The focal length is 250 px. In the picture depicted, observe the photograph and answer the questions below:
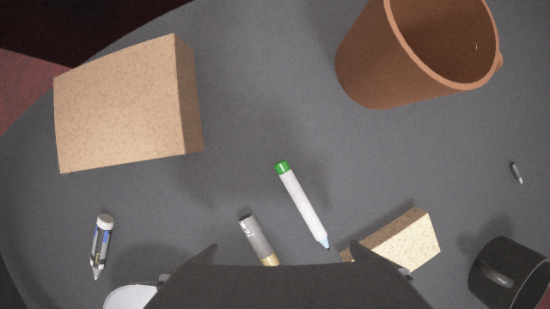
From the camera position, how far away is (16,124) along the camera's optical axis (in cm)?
20.8

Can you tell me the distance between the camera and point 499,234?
0.677 ft

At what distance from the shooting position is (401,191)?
0.672 ft

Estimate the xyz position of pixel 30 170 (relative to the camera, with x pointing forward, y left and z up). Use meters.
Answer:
(0.212, 0.308, -0.020)

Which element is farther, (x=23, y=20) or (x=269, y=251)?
(x=23, y=20)

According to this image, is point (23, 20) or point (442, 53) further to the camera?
point (23, 20)

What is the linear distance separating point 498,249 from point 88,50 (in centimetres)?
95.7

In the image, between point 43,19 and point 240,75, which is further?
point 43,19

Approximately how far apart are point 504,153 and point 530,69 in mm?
129

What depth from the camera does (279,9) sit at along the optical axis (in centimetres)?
19.5

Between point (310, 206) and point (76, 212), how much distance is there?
0.25m

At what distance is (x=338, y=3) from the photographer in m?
0.19

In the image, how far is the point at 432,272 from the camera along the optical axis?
21.1cm

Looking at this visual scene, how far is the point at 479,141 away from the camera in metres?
0.20

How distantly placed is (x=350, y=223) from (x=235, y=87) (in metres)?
0.15

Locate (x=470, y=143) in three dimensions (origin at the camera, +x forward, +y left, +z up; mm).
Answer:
(200, -195, 11)

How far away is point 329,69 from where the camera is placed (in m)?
0.20
